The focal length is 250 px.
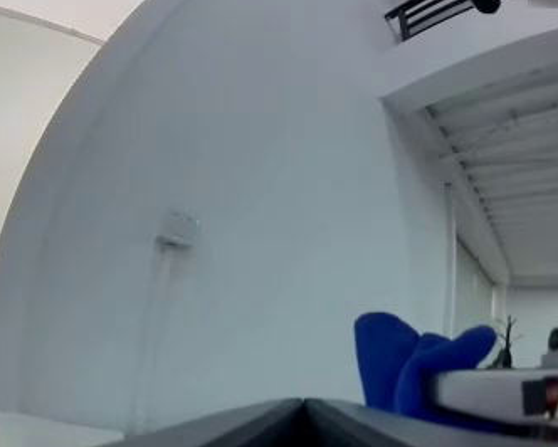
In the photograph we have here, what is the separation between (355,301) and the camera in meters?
0.952

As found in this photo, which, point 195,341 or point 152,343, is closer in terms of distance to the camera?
point 152,343

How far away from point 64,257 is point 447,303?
7.246 feet

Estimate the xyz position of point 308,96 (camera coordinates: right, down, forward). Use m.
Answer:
(0.114, -0.523, 1.010)

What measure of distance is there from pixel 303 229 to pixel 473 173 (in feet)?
7.388

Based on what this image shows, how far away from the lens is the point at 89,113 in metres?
0.511

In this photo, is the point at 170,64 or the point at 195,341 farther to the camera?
the point at 170,64

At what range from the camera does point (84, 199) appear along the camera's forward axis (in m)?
0.488

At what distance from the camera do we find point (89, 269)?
466mm

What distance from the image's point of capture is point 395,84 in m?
1.364

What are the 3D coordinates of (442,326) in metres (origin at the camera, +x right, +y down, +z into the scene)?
(1.243, 0.743, 1.575)

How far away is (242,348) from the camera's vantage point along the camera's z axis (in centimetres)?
63.0

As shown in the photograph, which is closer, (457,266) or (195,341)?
(195,341)

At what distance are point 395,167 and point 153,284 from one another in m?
1.373

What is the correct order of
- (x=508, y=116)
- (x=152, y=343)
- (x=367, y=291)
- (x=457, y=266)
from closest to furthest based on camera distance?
(x=152, y=343) → (x=367, y=291) → (x=508, y=116) → (x=457, y=266)

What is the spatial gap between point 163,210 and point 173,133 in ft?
0.690

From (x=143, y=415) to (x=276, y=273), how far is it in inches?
20.55

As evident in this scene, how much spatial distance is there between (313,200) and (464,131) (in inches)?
67.39

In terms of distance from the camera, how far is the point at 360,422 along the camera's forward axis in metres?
0.068

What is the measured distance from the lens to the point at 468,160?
1994 mm

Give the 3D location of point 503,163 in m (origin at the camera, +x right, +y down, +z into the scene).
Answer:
(2.003, -0.637, 1.841)

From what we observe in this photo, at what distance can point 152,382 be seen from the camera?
47.4cm

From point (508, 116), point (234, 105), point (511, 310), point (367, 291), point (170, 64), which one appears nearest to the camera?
point (170, 64)
